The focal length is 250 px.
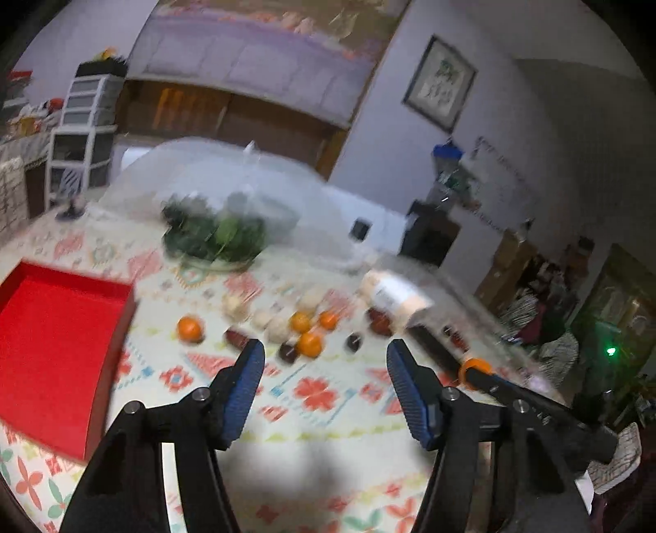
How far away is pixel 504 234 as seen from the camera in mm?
2315

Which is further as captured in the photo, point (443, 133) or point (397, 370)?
point (443, 133)

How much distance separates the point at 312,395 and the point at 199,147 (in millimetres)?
603

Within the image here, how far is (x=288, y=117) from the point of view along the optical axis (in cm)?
134.2

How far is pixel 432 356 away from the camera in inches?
17.00

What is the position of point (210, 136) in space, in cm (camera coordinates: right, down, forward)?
(-73.0, -88.8, 128.5)

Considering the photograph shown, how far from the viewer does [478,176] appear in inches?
59.30

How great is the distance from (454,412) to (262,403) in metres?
0.23

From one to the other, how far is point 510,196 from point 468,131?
991 millimetres

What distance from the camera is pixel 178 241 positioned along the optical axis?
35.4 centimetres

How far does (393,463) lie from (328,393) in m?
0.12

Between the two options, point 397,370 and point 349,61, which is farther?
point 349,61

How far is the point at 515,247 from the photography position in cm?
220.3

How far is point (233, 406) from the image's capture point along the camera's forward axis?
0.247ft

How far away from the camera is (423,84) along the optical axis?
1.28m

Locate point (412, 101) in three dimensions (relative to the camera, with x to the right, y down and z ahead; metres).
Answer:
(0.590, -1.208, 1.348)

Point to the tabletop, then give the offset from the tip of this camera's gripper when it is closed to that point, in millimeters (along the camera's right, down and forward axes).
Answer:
(328, 414), offset (3, 123, 130)

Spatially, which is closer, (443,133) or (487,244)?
(443,133)
